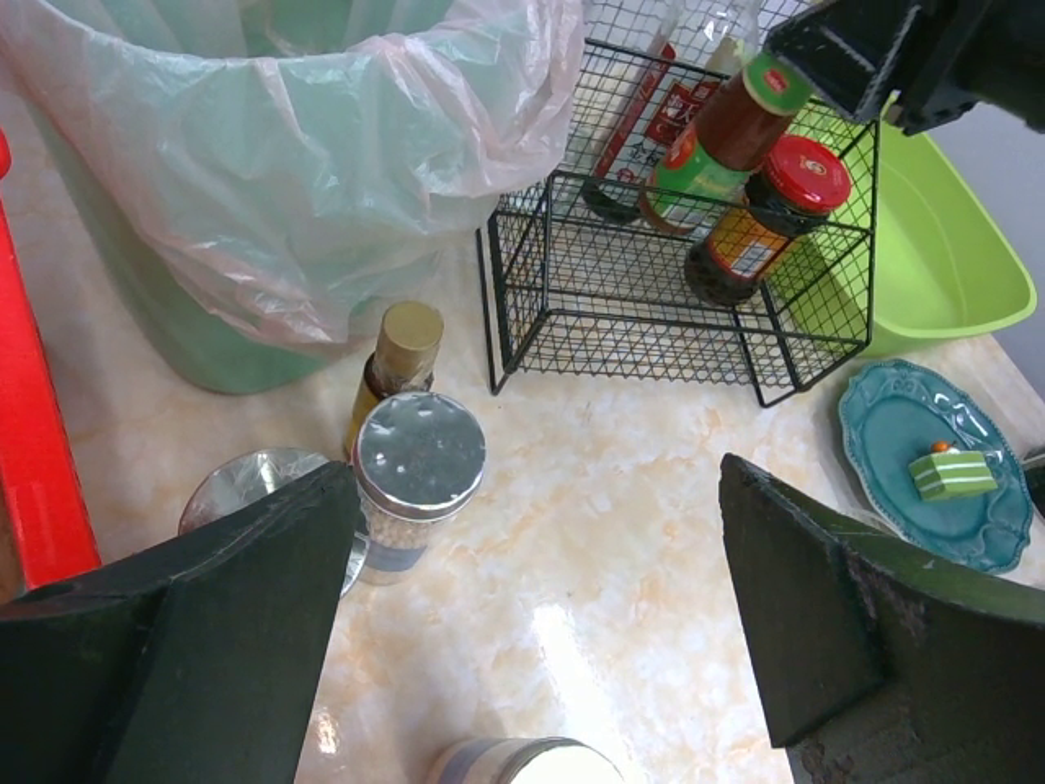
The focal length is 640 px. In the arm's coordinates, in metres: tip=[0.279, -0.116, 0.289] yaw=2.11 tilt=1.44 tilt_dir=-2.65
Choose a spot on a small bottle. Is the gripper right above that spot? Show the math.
Small bottle: pixel (400, 366)
Spot straight below the gripper: (396, 661)
Error right in the image ≈ -0.027 m
Error up in the image ≈ 0.112 m
Image right, in the arm's axes = (cos(yaw), sin(yaw)) = (cos(2.11), sin(2.11)) = (-0.513, 0.858)
Image up, in the arm's axes = (-sin(yaw), cos(yaw)) = (-0.858, -0.513)
Move = error right × image right + error up × image up = -0.027 × (-0.513, 0.858) + 0.112 × (-0.858, -0.513) = (-0.082, -0.081) m
Target = tip + move = (0.279, -0.116) + (-0.082, -0.081) = (0.197, -0.197) m
Distance to move = √((-0.082)² + (-0.081)²) = 0.115 m
Lined up (within 0.02 m)? 0.115 ≥ 0.02, so no
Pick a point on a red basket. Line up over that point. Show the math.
Red basket: pixel (56, 547)
Spot straight below the gripper: (396, 661)
Error right in the image ≈ -0.104 m
Error up in the image ≈ -0.016 m, after correcting for the viewing angle (in raw pixels, the point is above the landing spot)
Image right, in the arm's axes = (cos(yaw), sin(yaw)) = (cos(2.11), sin(2.11)) = (-0.513, 0.858)
Image up, in the arm's axes = (-sin(yaw), cos(yaw)) = (-0.858, -0.513)
Move = error right × image right + error up × image up = -0.104 × (-0.513, 0.858) + (-0.016) × (-0.858, -0.513) = (0.067, -0.081) m
Target = tip + move = (0.279, -0.116) + (0.067, -0.081) = (0.346, -0.197) m
Distance to move = √(0.067² + (-0.081)²) = 0.105 m
Lined up before moving (within 0.02 m)? 0.105 ≥ 0.02, so no
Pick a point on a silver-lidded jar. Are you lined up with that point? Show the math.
Silver-lidded jar: pixel (418, 453)
Spot straight below the gripper: (396, 661)
Error right in the image ≈ -0.016 m, after correcting for the viewing angle (in raw pixels, the point is right of the landing spot)
Error up in the image ≈ 0.062 m
Image right, in the arm's axes = (cos(yaw), sin(yaw)) = (cos(2.11), sin(2.11)) = (-0.513, 0.858)
Image up, in the arm's axes = (-sin(yaw), cos(yaw)) = (-0.858, -0.513)
Move = error right × image right + error up × image up = -0.016 × (-0.513, 0.858) + 0.062 × (-0.858, -0.513) = (-0.045, -0.046) m
Target = tip + move = (0.279, -0.116) + (-0.045, -0.046) = (0.234, -0.162) m
Distance to move = √((-0.045)² + (-0.046)²) = 0.064 m
Lined up (within 0.02 m)? 0.064 ≥ 0.02, so no
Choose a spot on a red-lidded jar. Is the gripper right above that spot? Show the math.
Red-lidded jar: pixel (804, 183)
Spot straight below the gripper: (396, 661)
Error right in the image ≈ 0.220 m
Error up in the image ≈ 0.286 m
Image right, in the arm's axes = (cos(yaw), sin(yaw)) = (cos(2.11), sin(2.11)) = (-0.513, 0.858)
Image up, in the arm's axes = (-sin(yaw), cos(yaw)) = (-0.858, -0.513)
Move = error right × image right + error up × image up = 0.220 × (-0.513, 0.858) + 0.286 × (-0.858, -0.513) = (-0.358, 0.042) m
Target = tip + move = (0.279, -0.116) + (-0.358, 0.042) = (-0.079, -0.074) m
Distance to move = √((-0.358)² + 0.042²) = 0.360 m
Lined up (within 0.02 m)? 0.360 ≥ 0.02, so no
